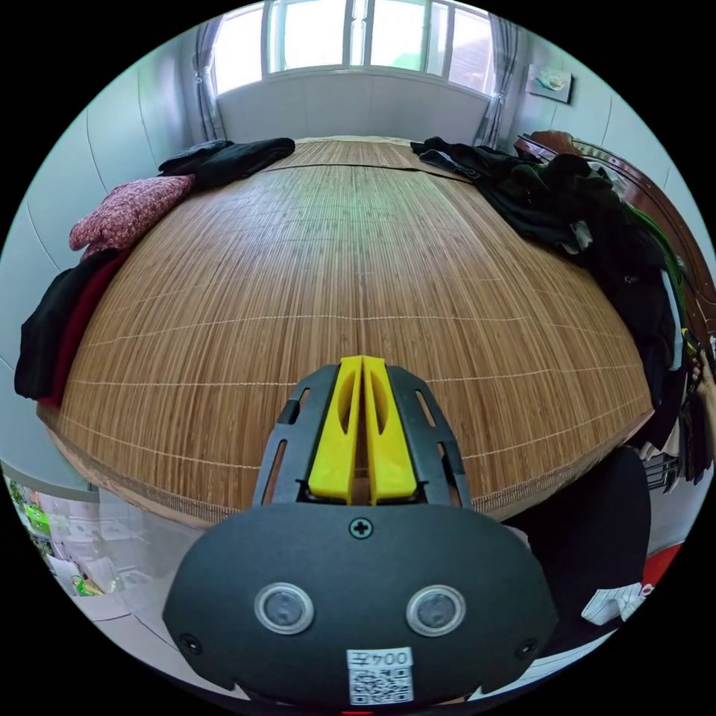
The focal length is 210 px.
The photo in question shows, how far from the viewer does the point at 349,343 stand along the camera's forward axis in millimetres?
210
